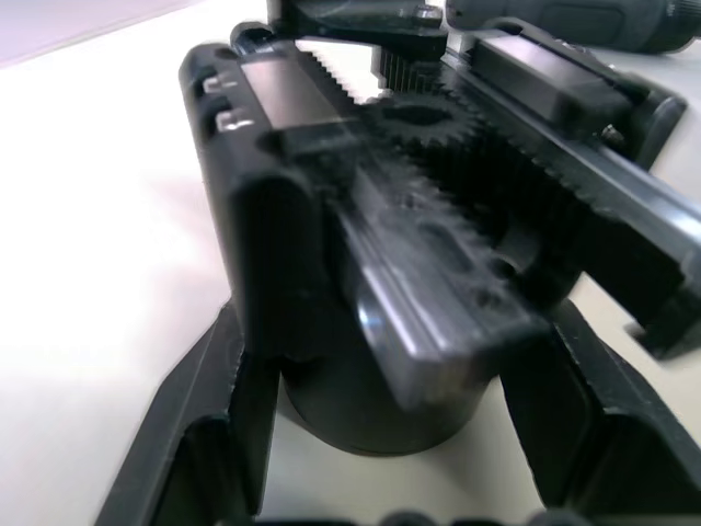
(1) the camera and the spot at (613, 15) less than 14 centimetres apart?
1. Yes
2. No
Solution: 2.
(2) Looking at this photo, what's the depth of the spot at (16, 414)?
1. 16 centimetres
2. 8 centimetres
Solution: 2.
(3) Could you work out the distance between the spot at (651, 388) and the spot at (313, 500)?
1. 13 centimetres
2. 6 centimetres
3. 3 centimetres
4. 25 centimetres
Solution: 2.
